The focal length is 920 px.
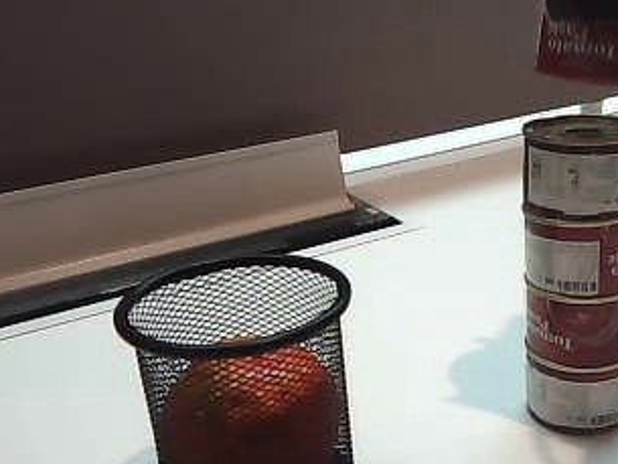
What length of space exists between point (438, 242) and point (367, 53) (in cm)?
20.8

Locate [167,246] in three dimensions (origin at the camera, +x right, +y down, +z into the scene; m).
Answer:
(-0.105, 0.011, 0.716)

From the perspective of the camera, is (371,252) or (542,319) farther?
(371,252)

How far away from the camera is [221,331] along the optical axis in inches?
16.25

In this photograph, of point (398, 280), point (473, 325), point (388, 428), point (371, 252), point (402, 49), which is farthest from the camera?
point (402, 49)

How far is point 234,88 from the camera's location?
2.472 ft

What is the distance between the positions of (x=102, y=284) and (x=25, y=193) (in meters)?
0.09

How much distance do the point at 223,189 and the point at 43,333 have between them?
19.6 cm

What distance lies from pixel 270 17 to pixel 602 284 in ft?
1.42

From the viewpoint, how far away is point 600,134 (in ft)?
1.26

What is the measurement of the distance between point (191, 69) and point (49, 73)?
0.332ft

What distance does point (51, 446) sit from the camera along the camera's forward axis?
0.47 meters

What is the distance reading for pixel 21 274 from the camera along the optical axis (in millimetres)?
682

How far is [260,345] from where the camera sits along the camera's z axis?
1.106 ft

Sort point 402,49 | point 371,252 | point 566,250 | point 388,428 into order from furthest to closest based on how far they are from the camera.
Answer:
point 402,49 > point 371,252 > point 388,428 > point 566,250

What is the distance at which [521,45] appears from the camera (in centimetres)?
86.2

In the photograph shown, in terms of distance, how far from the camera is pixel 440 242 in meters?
0.67

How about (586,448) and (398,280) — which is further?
(398,280)

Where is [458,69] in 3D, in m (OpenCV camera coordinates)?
(0.137, -0.149, 0.839)

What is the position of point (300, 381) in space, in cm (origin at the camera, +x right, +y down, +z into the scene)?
(-0.3, 5.8, 36.0)

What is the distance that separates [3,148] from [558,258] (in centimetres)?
44.4

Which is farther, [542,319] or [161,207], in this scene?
[161,207]

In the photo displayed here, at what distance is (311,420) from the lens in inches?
14.41
